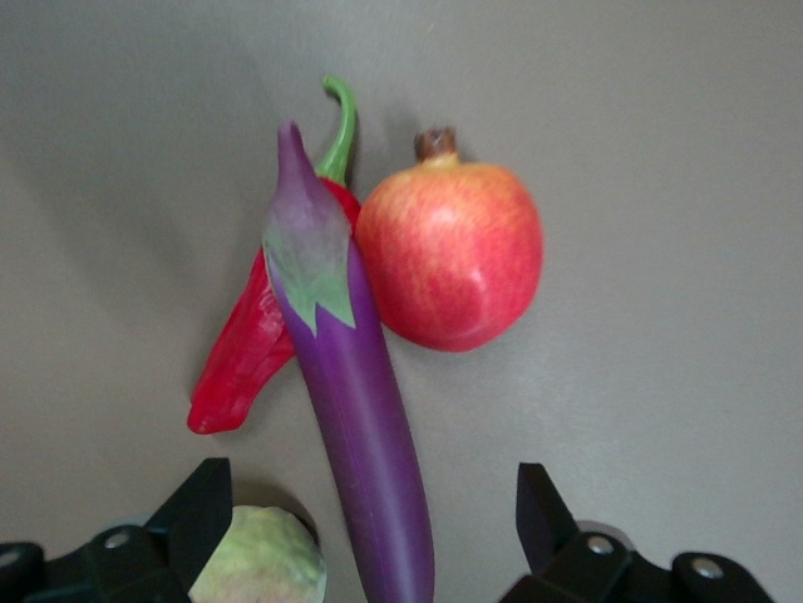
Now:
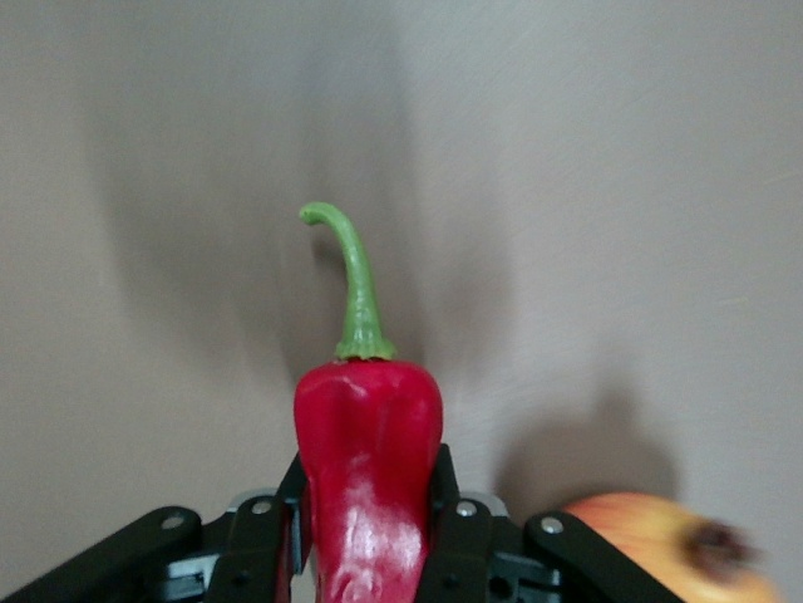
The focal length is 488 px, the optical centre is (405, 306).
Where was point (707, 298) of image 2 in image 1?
[400, 34]
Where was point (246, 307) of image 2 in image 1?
[80, 162]
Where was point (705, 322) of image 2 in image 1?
[407, 52]
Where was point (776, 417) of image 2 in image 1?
[489, 106]
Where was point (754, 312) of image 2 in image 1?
[438, 32]
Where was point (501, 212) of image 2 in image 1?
[229, 25]
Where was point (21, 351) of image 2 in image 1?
out of view
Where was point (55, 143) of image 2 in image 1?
out of view
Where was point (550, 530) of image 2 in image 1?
on the gripper
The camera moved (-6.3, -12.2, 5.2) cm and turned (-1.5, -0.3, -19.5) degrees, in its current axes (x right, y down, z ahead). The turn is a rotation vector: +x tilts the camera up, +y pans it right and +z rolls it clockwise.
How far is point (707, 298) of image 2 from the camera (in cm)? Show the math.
Match in image 1: (400, 34)
Lens distortion: small
Corrected for the turn = (400, 34) rotated by (1.5, 0.3, 19.5) degrees = (497, 32)
Parallax in y = 32 - 298 = -266 px
Pixels from centre = 32 - 306 = -274 px
Depth = (focal length * move down - pixels from centre * move ahead) / parallax = (488 * (-12.2) - (-274) * 5.2) / (-266) = (-5953.6 - (-1424.8)) / (-266) = -4528.8 / (-266) = 17.0 cm
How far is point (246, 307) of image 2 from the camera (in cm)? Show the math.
Match in image 1: (80, 162)
Lens distortion: small
Corrected for the turn = (80, 162) rotated by (1.5, 0.3, 19.5) degrees = (149, 48)
Parallax in y = 48 - 307 = -259 px
Pixels from centre = 48 - 306 = -258 px
Depth = (focal length * move down - pixels from centre * move ahead) / parallax = (488 * (-12.2) - (-258) * 5.2) / (-259) = (-5953.6 - (-1341.6)) / (-259) = -4612 / (-259) = 17.8 cm
